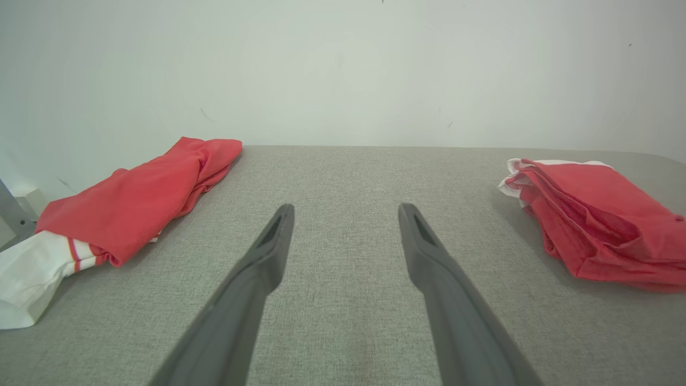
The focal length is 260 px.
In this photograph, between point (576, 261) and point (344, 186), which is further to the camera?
point (344, 186)

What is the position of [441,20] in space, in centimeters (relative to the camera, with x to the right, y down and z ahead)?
(19.9, -38.2, 51.9)

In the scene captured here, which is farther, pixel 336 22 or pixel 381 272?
pixel 336 22

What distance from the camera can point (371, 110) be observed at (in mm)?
608

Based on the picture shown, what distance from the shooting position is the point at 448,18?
51.8cm

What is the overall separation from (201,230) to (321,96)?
0.439 m

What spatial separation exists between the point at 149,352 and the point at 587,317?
0.329 metres

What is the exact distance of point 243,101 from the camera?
0.588 meters

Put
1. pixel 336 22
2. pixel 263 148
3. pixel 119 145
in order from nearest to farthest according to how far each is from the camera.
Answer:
pixel 263 148 < pixel 336 22 < pixel 119 145

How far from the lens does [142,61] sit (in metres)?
0.536

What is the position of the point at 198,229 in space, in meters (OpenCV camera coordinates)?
(-0.151, 0.026, 0.262)

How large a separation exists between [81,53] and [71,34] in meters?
0.039

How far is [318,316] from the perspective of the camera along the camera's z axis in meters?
0.193

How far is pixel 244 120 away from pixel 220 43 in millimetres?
163

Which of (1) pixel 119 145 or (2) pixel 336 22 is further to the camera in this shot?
(1) pixel 119 145

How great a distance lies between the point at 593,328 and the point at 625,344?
0.073 feet

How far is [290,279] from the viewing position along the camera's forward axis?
0.216 metres

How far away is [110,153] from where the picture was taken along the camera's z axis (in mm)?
635

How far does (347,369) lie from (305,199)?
18.8 centimetres

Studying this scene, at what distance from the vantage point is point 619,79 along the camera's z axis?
0.577m

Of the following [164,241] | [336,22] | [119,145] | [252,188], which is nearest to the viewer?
[164,241]

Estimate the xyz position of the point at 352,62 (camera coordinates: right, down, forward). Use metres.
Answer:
(0.017, -0.310, 0.556)

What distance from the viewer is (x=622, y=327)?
18.7cm
